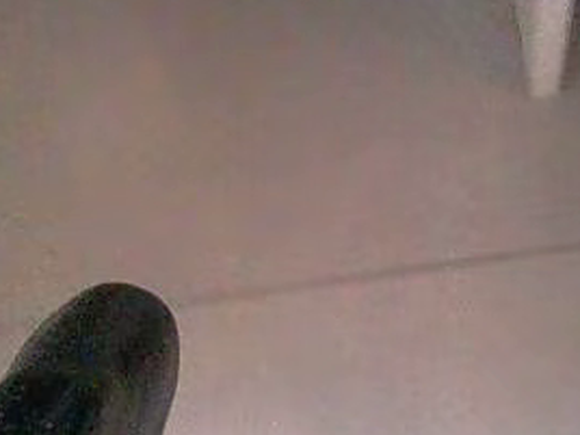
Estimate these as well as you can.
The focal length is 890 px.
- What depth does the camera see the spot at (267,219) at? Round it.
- 63 cm
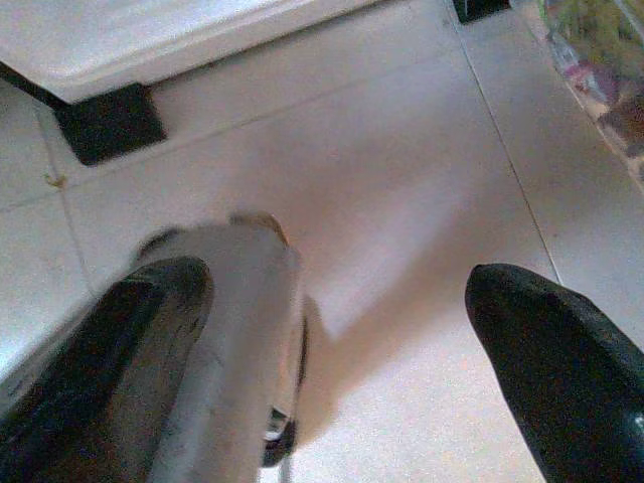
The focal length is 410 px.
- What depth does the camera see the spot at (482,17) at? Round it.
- 51 cm
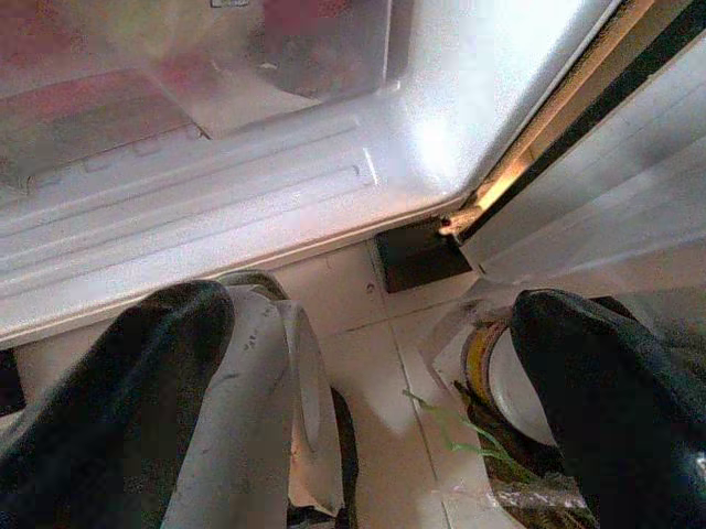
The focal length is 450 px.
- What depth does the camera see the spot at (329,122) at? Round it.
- 39 cm
